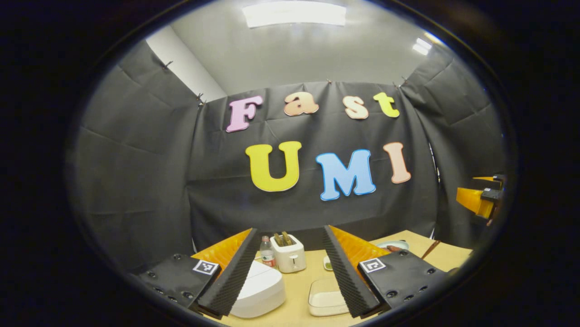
Q1. Do you think the toaster located at (289, 253) or the surface at (286, 83) is closer to the camera?
[A] the toaster located at (289, 253)
[B] the surface at (286, 83)
A1. [A]

Q2. Depth reading at the bottle located at (268, 255)?
[A] 407 mm
[B] 571 mm
[C] 290 mm
[D] 207 mm
A2. [B]

Q3. Estimate the distance between the camera and the surface at (398, 234).
[A] 2209 mm
[B] 679 mm
[C] 1225 mm
[D] 376 mm
A3. [B]

Q4. Would you say the surface at (348, 263) is behind the surface at (248, 248), depth-wise, from the camera's view?
[A] No
[B] Yes
A4. [A]

Q5. Does the surface at (341, 139) fall at a range of less than 2000 mm from the camera?
[A] Yes
[B] No
A5. [A]

Q6. How far does the surface at (203, 201) lie from the point of view of this shot?
[A] 1945 mm
[B] 2889 mm
[C] 881 mm
[D] 1309 mm
A6. [C]

Q7. Estimate how far from the lens the surface at (312, 65) is.
[A] 7380 mm
[B] 1872 mm
[C] 3717 mm
A7. [B]

